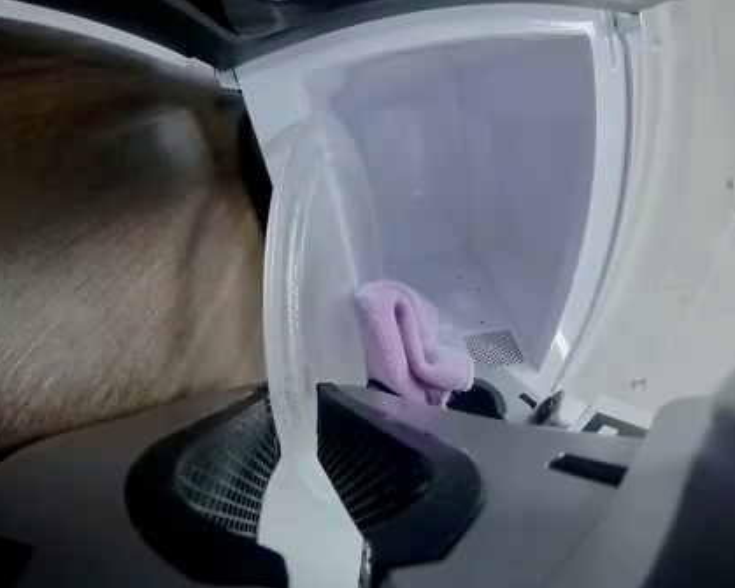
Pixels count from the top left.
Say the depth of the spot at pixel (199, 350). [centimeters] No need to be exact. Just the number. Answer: 10
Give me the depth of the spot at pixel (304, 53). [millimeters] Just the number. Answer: 100
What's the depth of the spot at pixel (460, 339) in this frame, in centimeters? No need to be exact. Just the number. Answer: 32
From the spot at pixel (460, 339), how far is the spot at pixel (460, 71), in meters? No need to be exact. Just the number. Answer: 0.33
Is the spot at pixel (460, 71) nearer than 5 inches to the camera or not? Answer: no
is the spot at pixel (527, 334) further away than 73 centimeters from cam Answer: no
